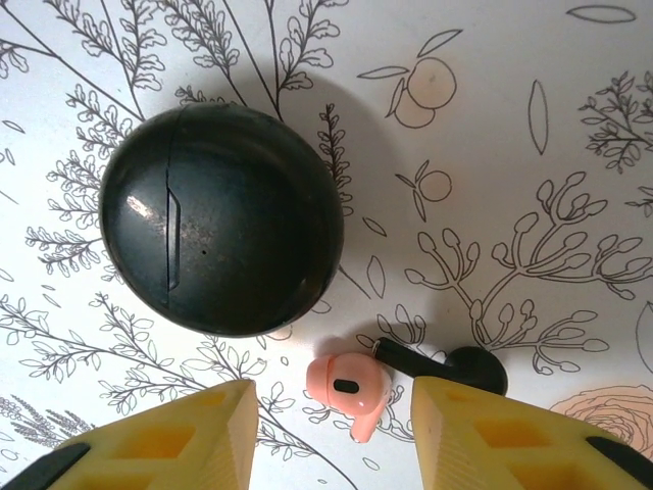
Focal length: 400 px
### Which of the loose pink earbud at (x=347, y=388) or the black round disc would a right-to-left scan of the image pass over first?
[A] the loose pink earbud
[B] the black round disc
[A] the loose pink earbud

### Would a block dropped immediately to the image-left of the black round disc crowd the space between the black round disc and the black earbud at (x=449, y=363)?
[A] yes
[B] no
[B] no

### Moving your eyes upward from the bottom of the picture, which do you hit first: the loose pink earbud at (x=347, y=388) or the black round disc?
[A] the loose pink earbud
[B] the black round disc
[A] the loose pink earbud

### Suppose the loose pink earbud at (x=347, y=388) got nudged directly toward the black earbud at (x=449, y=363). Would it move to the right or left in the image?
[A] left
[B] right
[B] right

